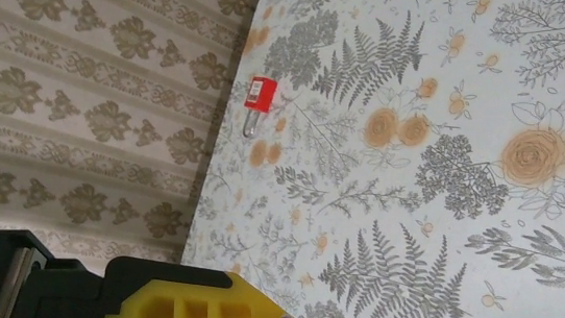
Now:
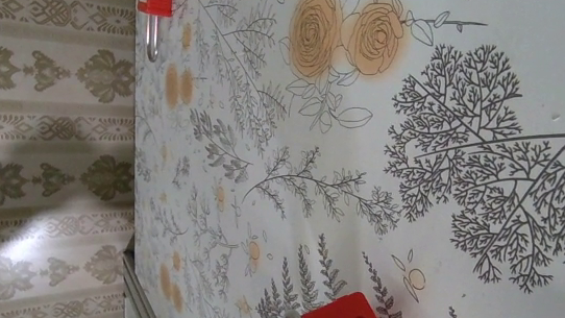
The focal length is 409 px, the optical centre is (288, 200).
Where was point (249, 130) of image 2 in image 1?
[329, 174]
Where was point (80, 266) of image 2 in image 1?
hidden
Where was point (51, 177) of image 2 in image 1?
[123, 210]
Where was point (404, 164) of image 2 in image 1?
[425, 180]
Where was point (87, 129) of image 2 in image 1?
[160, 180]
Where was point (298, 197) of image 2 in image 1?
[361, 204]
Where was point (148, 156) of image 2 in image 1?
[217, 201]
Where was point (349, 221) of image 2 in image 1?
[393, 210]
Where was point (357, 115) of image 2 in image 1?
[402, 162]
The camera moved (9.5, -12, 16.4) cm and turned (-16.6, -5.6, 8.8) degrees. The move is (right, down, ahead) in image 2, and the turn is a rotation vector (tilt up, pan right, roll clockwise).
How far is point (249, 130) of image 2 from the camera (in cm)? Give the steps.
In image 1: (329, 174)
Lens distortion: small
With the camera's turn undone = (329, 174) rotated by (16.6, 5.6, -8.8) degrees = (360, 38)
Disparity in x = 360 - 249 = 111 px
Pixels from centre = 360 - 288 = 72 px
Depth = (focal length · move right - pixels from centre · move ahead) / disparity = (409 · 9.5 - 72 · 16.4) / 111 = (3885.5 - 1180.8) / 111 = 2704.7 / 111 = 24.4 cm
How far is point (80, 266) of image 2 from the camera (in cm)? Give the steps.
In image 1: hidden, so can't triangulate
Estimated depth ≈ 60.9 cm
